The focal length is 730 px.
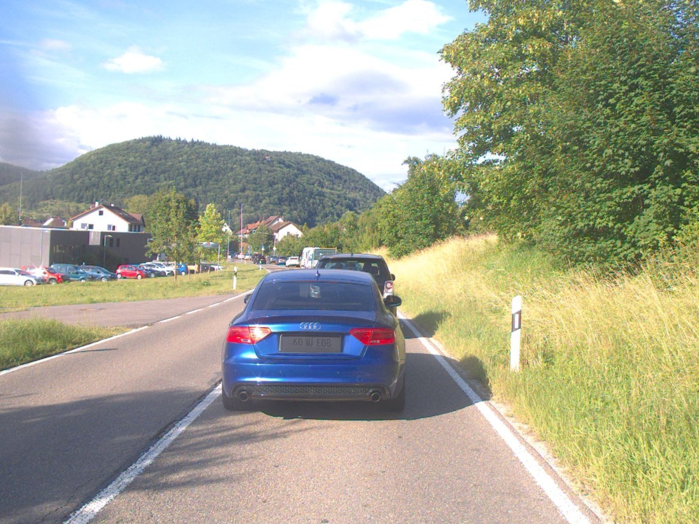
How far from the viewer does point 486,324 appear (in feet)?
50.5

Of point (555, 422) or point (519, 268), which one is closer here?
point (555, 422)

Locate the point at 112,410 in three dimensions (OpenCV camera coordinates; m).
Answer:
(-2.33, 1.39, 7.29)

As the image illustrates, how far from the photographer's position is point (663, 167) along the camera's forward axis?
51.7 ft

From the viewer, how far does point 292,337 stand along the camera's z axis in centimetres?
667

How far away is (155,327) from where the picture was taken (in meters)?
16.0

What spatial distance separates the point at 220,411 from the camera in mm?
7295

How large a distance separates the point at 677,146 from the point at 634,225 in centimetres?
193

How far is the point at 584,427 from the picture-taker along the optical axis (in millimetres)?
6093

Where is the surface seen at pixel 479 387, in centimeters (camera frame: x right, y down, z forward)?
(160, 147, 893)

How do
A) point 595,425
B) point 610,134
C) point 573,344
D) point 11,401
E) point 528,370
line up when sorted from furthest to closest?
point 610,134, point 573,344, point 528,370, point 11,401, point 595,425

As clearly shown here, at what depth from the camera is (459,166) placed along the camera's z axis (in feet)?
85.8

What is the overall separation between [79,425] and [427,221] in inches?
1998

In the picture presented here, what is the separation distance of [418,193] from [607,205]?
128 feet

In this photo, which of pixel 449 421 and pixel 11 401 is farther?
pixel 11 401

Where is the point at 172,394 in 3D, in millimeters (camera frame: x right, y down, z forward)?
(-1992, 1429, 8316)

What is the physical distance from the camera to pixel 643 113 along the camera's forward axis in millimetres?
15472

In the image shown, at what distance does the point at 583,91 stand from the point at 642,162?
2111 millimetres

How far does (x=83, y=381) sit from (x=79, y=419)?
88.0 inches

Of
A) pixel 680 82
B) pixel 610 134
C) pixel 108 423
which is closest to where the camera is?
pixel 108 423

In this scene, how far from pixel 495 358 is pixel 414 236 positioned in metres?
47.0

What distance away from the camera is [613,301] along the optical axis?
36.3 ft

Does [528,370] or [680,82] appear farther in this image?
[680,82]
